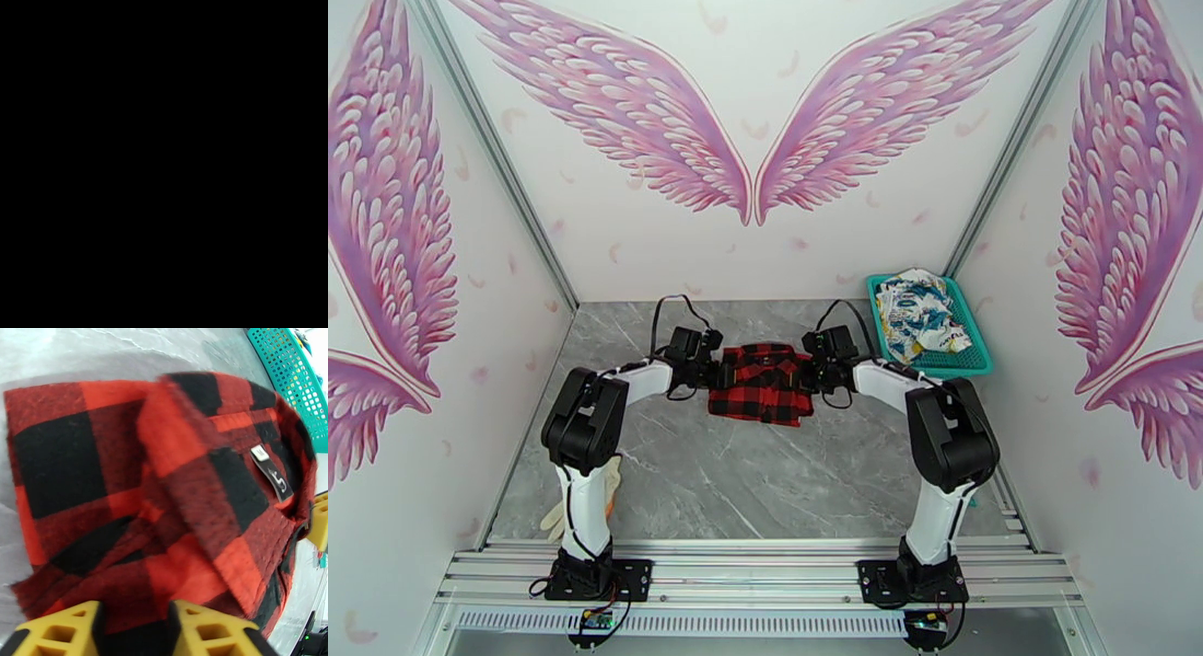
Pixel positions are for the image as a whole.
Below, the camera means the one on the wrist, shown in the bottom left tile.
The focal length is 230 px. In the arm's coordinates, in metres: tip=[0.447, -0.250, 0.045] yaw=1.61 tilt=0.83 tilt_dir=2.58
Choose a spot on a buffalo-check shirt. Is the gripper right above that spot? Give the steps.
Buffalo-check shirt: at (105, 490)
Going straight down, the gripper lands at: (134, 604)
Error right in the image ≈ -0.008 m
Error up in the image ≈ 0.054 m
Image right, in the arm's axes = (cos(yaw), sin(yaw)) = (cos(1.61), sin(1.61)) = (-0.039, 0.999)
Image up, in the arm's axes = (-sin(yaw), cos(yaw)) = (-0.999, -0.039)
Move = error right · image right + error up · image up = -0.008 · (-0.039, 0.999) + 0.054 · (-0.999, -0.039) = (-0.054, -0.010) m
Target = tip + move = (0.447, -0.250) + (-0.054, -0.010) = (0.393, -0.260) m
Length of the move = √((-0.054)² + (-0.010)²) = 0.055 m
Lined up (within 0.02 m)? 0.055 ≥ 0.02, so no
